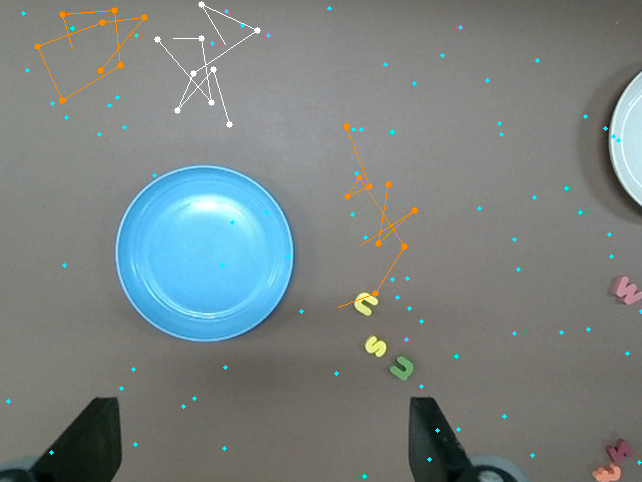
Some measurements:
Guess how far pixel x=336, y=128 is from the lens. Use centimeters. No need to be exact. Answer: Approximately 57 cm.
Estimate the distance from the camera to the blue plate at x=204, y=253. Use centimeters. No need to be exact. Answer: Approximately 56 cm.
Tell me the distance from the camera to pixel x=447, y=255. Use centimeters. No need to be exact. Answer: Approximately 59 cm.
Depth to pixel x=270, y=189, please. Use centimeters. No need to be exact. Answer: Approximately 57 cm.
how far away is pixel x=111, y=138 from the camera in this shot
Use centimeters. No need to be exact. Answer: Approximately 55 cm.
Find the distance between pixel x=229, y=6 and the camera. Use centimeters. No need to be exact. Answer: Approximately 55 cm.
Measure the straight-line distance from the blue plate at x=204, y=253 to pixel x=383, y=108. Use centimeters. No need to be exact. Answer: Approximately 27 cm.
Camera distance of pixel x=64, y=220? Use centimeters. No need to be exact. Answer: Approximately 55 cm.
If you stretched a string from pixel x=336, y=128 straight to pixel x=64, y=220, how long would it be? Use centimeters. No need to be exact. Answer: Approximately 33 cm.
